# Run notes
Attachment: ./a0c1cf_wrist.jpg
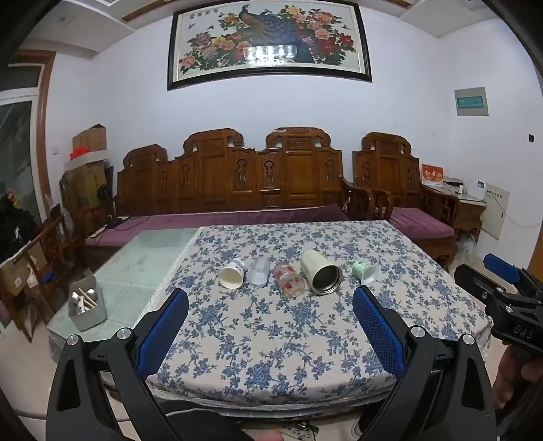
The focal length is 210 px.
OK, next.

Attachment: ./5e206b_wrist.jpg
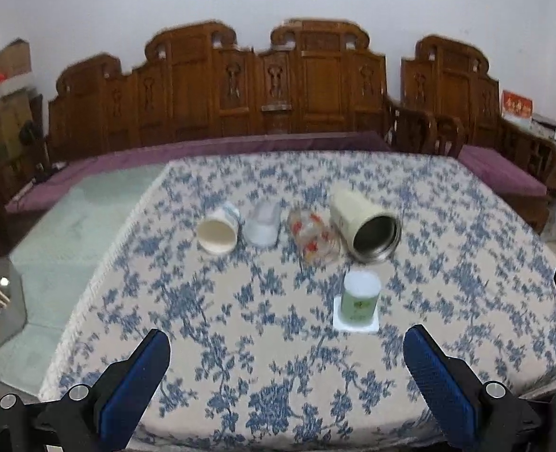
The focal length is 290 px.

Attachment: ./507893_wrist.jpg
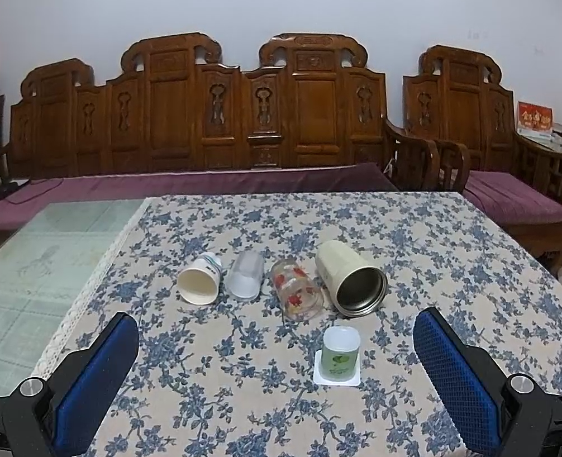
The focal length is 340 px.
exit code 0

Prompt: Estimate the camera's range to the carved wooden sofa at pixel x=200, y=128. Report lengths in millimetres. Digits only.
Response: 1578

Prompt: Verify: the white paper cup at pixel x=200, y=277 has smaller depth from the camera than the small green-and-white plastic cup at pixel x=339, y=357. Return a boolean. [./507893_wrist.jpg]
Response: False

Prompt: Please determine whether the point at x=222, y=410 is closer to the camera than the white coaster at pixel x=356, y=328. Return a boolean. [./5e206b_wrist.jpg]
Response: True

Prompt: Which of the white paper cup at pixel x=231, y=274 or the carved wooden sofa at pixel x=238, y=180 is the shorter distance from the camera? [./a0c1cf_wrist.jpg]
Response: white paper cup

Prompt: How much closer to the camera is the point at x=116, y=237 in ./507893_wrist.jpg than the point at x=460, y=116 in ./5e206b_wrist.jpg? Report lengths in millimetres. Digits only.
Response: 637

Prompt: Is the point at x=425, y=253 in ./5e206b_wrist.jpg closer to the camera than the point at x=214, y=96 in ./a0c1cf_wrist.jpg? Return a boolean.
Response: True

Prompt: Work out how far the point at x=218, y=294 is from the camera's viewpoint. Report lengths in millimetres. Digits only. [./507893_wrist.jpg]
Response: 591

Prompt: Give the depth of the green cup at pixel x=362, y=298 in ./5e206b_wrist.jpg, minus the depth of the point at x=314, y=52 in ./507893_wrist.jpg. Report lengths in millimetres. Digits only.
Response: -1161

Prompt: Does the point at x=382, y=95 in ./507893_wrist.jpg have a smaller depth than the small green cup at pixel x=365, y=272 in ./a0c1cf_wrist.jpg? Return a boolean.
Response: False

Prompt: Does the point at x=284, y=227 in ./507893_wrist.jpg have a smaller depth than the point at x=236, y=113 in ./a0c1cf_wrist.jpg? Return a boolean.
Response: True

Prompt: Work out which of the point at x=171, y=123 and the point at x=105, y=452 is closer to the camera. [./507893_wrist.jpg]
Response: point at x=105, y=452

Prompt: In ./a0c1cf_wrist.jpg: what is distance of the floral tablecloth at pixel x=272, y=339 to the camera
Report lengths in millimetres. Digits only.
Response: 410

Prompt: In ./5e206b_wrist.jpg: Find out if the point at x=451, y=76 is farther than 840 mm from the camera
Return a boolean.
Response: True

